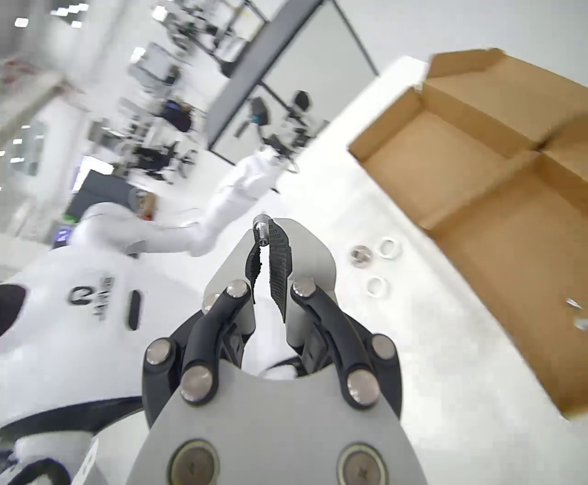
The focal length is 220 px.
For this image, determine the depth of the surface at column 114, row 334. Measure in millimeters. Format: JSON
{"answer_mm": 313}
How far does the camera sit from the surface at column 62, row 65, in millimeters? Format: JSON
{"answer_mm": 4455}
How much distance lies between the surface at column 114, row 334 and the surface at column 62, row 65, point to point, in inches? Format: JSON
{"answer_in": 285.0}
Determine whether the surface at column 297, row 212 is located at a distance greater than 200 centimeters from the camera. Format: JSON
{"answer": false}
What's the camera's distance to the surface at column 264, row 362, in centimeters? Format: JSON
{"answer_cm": 51.1}
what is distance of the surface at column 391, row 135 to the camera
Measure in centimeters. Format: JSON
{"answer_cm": 58.0}
